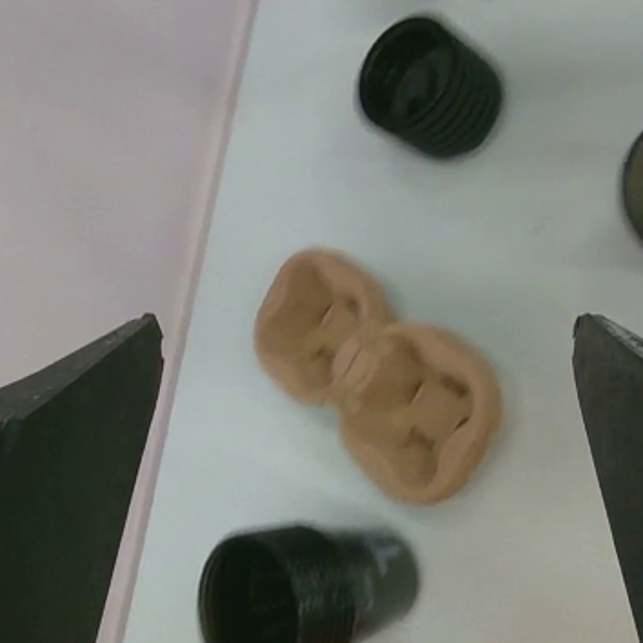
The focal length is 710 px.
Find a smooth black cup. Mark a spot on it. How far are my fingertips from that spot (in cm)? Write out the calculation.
Where the fingertips would meet: pixel (364, 338), depth ≈ 14.9 cm
Smooth black cup: pixel (320, 613), depth ≈ 40.5 cm
Ahead = object depth - fingertip depth = 40.5 - 14.9 = 25.6 cm
Right of the fingertips ≈ -2.8 cm
Down from the fingertips ≈ 18.8 cm
Straight-line distance = √(ahead² + right² + down²) = √(25.6² + (-2.8)² + 18.8²) = 31.9 cm
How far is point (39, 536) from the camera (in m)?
0.096
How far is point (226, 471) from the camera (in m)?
0.643
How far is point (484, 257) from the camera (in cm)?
51.9
